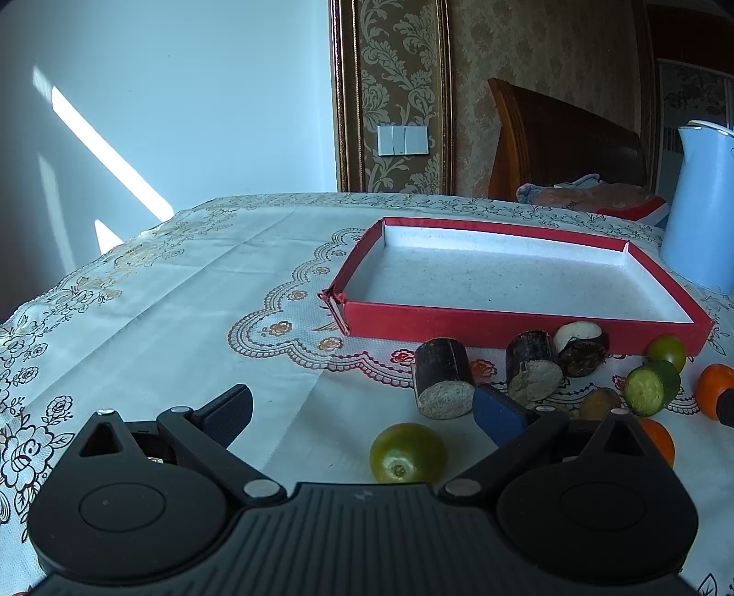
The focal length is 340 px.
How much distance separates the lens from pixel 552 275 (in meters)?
0.32

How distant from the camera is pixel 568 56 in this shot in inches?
45.72

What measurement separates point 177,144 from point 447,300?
814 millimetres

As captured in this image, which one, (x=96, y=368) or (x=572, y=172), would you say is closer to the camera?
(x=96, y=368)

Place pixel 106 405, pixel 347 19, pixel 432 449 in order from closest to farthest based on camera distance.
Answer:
1. pixel 432 449
2. pixel 106 405
3. pixel 347 19

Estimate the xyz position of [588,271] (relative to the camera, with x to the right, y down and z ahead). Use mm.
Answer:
(255, -38, 327)

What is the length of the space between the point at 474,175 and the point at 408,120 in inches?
15.48

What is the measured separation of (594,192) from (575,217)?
0.85m

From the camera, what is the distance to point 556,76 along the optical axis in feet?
3.87

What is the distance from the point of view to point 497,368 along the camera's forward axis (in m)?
0.21

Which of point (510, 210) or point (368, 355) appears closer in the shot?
point (368, 355)

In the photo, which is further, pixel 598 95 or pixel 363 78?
pixel 598 95

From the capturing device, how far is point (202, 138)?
0.75 metres

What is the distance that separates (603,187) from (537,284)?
1367 mm

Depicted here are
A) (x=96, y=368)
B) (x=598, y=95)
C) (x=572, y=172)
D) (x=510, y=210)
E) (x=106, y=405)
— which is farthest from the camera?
(x=598, y=95)

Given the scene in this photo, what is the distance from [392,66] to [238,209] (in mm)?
638

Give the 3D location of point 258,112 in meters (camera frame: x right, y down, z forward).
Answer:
(-0.276, -0.509, 0.774)

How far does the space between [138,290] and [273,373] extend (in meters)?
0.24

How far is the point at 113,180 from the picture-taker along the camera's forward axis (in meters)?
0.68

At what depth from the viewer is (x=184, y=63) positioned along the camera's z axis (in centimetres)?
62.9

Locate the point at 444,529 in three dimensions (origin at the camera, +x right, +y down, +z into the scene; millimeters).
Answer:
(14, 38, 48)

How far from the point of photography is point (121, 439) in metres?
0.07

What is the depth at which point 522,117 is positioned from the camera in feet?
3.44
